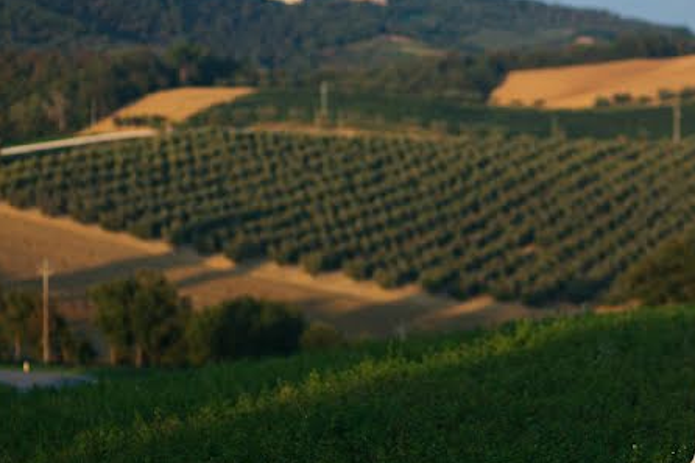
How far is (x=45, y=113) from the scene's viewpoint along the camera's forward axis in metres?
78.9

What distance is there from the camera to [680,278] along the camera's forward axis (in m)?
43.7

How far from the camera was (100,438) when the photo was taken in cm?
1259

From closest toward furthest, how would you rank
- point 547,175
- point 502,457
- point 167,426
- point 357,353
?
point 502,457 → point 167,426 → point 357,353 → point 547,175

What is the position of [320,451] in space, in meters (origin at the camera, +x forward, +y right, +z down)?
(10.59, -0.24, 1.92)

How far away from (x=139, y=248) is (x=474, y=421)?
5243cm

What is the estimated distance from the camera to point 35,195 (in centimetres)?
6722

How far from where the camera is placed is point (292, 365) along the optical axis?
19158 mm

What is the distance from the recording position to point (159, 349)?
46.1 metres

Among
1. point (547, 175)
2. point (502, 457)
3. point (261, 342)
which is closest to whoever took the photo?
point (502, 457)

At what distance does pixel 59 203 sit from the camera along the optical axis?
220 feet

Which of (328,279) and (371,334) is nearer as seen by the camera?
(371,334)

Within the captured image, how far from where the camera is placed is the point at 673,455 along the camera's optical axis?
900 centimetres

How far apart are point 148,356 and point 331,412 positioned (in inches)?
1379

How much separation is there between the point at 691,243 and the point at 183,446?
36.3 m

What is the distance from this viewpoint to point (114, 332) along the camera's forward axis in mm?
46430

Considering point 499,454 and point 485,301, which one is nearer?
point 499,454

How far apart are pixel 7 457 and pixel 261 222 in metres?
53.8

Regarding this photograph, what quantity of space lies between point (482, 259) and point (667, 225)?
35.5 ft

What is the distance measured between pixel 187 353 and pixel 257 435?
33179 millimetres

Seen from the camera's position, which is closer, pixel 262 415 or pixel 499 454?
pixel 499 454

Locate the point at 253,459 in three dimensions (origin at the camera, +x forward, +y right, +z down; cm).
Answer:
(1075, -84, 202)

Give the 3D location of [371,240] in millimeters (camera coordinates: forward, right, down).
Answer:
(63220, 1264, 496)
